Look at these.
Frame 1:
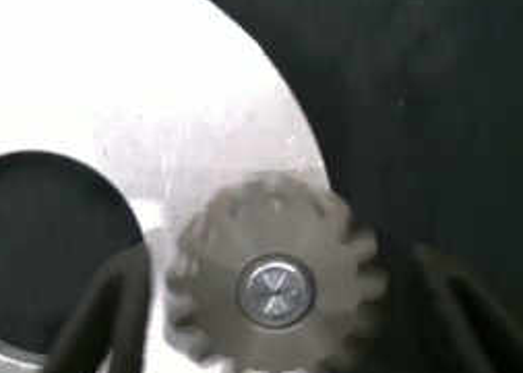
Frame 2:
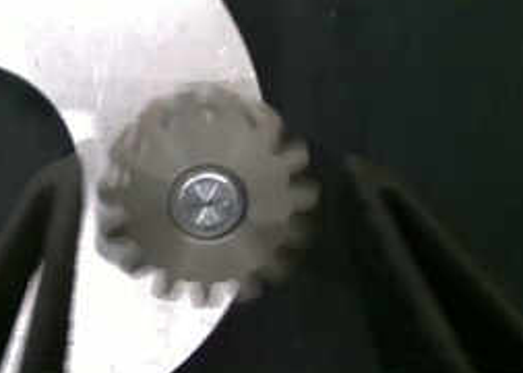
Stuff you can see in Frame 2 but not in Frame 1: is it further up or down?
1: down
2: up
1
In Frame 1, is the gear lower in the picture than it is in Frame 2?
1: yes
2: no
1
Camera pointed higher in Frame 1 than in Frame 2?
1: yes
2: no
1
